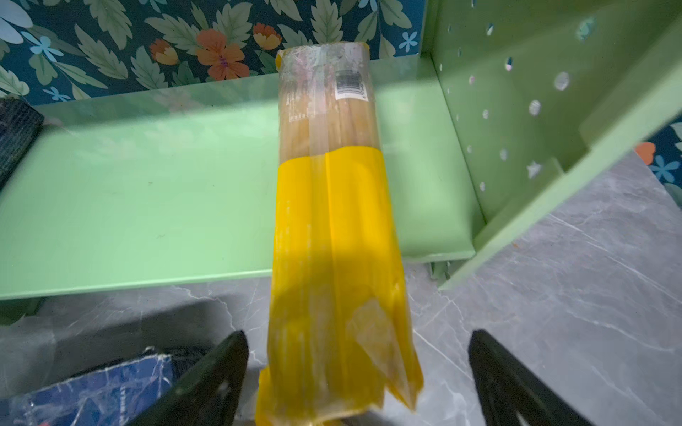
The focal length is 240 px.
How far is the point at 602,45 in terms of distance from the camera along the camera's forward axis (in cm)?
7.2

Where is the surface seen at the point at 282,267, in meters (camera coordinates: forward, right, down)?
(0.119, -0.036, 0.029)

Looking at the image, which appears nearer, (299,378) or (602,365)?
(299,378)

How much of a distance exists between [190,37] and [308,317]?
422mm

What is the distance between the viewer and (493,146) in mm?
138

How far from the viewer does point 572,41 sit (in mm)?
82

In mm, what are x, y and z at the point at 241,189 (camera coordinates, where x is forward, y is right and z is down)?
(183, -87, -12)

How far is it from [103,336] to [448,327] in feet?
1.231

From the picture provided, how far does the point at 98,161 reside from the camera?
211 mm

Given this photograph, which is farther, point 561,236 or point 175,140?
point 561,236

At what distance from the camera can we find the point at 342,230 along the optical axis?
0.121 meters

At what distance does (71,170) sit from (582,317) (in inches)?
19.26

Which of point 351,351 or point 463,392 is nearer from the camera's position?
point 351,351

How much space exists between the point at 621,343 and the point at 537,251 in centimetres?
9.6

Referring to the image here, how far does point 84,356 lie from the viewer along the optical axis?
10.14 inches

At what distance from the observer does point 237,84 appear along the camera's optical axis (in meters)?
0.240

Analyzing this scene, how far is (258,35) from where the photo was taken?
13.72 inches

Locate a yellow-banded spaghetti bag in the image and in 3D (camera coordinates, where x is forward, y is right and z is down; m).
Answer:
(332, 221), at (0.125, -0.012, 0.008)
